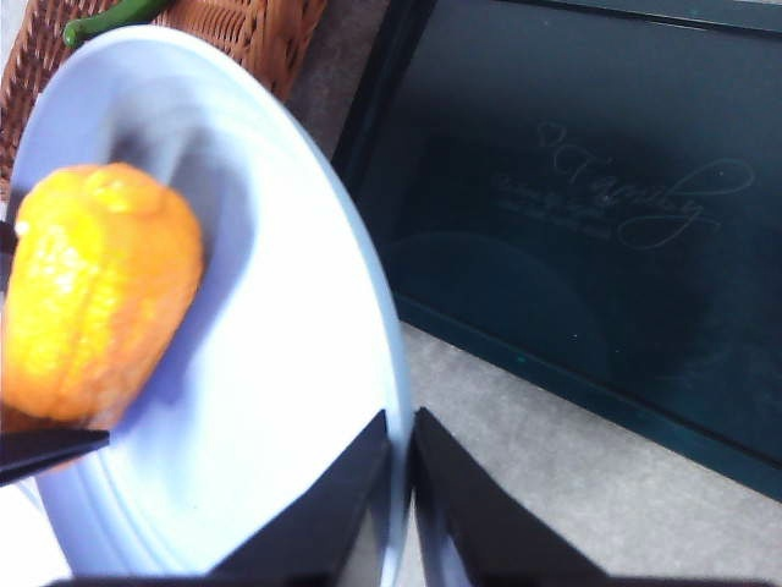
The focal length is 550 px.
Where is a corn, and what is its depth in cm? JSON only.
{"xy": [98, 294], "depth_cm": 14.0}
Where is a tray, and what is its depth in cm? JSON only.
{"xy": [588, 197], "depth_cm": 22.5}
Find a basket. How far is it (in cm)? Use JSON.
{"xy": [244, 31], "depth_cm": 24.5}
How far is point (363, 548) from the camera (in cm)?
8.0
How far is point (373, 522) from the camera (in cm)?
8.8
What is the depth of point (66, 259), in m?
0.14
